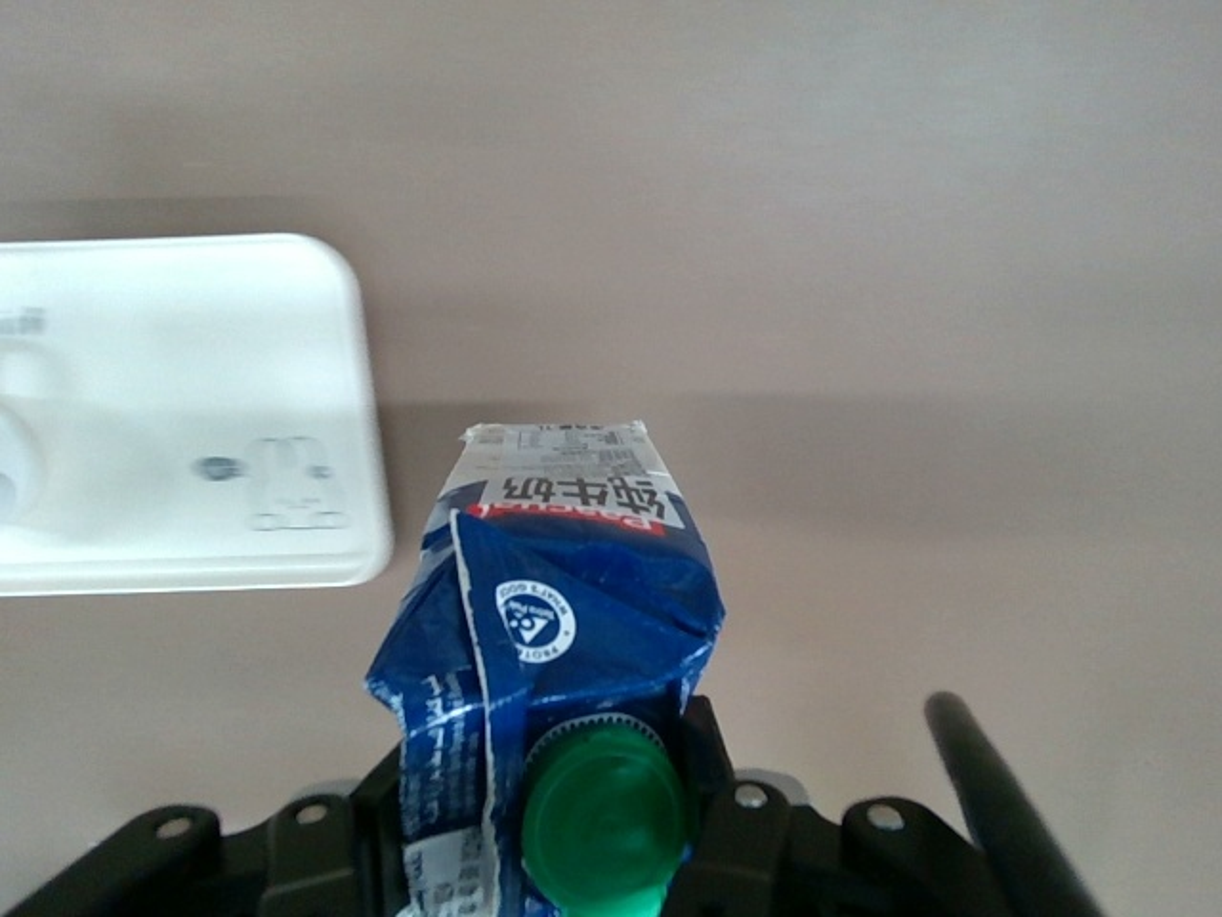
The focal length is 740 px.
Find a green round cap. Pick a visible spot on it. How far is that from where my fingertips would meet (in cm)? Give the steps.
Where the fingertips would meet: at (566, 730), depth: about 16.4 cm
Green round cap: at (604, 822), depth: about 12.7 cm
Forward = object depth - fingertip depth = 12.7 - 16.4 = -3.7 cm
Right of the fingertips: about 0.9 cm
Down from the fingertips: about 0.3 cm
Straight-line distance = sqrt(forward^2 + right^2 + down^2) = sqrt((-3.7)^2 + 0.9^2 + 0.3^2) = 3.8 cm
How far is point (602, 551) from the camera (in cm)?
15.6
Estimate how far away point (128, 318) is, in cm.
42.9
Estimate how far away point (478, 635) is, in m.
0.135
